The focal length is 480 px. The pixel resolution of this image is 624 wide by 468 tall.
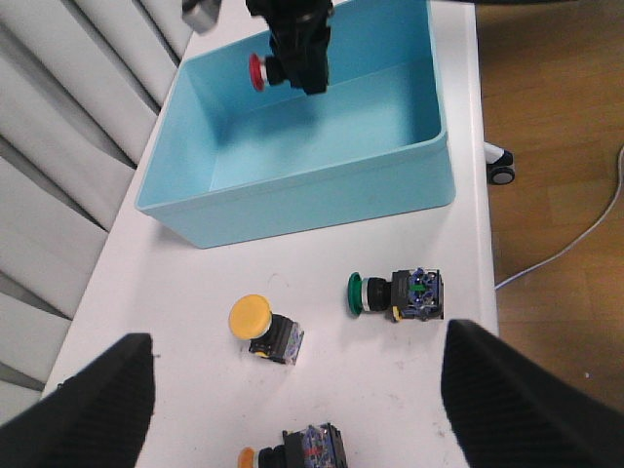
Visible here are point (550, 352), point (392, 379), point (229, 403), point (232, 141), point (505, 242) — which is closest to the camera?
point (392, 379)

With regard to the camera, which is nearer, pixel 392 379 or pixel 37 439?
pixel 37 439

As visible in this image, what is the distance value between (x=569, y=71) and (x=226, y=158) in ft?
3.772

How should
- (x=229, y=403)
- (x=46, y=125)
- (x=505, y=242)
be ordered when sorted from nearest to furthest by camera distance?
(x=229, y=403), (x=46, y=125), (x=505, y=242)

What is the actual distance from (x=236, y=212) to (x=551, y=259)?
0.878 m

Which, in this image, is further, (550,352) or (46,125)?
(550,352)

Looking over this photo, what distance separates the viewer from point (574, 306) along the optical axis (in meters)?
1.021

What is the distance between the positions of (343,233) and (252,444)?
0.205 metres

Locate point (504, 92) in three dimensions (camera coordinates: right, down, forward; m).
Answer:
(0.557, -0.350, 1.397)

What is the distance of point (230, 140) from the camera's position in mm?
626

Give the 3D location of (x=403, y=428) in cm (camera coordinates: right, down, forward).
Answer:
(6.7, 16.1, 35.8)

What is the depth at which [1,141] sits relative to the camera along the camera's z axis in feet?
1.609

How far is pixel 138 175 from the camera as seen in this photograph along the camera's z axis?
67.3cm

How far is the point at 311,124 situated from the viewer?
583mm

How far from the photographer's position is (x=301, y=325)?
0.442 metres

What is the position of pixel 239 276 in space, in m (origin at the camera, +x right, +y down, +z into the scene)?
(-0.077, 0.067, 0.505)

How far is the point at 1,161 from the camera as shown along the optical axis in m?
0.481

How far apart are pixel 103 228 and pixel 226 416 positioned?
0.327 meters

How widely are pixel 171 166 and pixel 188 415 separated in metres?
0.258

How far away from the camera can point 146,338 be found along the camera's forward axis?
0.336 ft

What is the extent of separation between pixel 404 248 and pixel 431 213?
0.042 metres

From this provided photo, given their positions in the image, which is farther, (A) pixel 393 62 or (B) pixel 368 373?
(A) pixel 393 62

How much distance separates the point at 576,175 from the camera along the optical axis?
1170 mm
